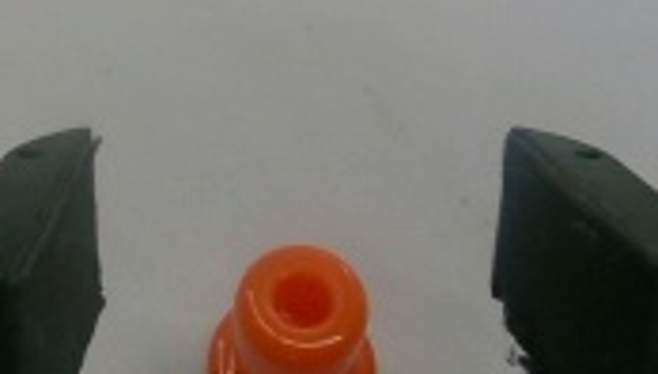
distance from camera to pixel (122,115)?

0.167 m

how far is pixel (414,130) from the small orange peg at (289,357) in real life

0.077 m

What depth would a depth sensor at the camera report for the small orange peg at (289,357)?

0.106 m

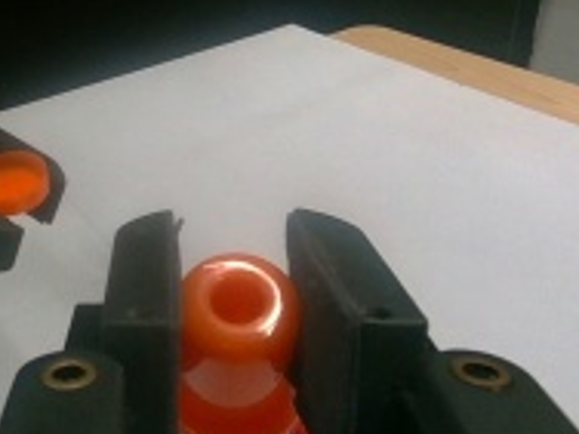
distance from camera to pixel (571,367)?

0.282 m

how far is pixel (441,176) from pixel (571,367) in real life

0.151 m

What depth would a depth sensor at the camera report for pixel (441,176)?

0.407 m

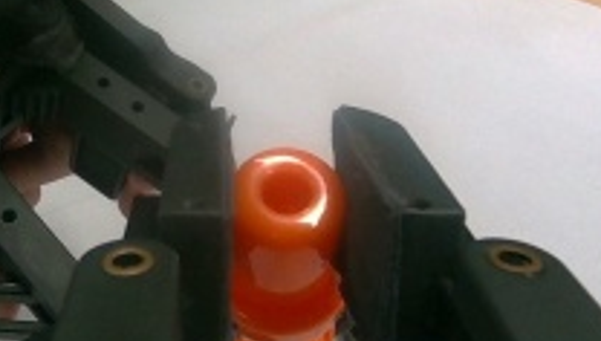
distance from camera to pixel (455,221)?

0.071 m

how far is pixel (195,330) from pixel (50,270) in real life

0.063 m

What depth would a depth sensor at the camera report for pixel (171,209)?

0.068 m

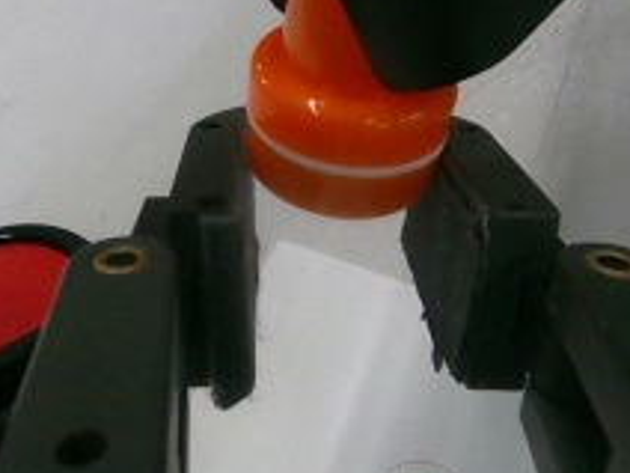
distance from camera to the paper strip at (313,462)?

0.159 m

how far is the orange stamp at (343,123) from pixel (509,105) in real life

0.153 m

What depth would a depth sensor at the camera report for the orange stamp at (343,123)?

0.079 m

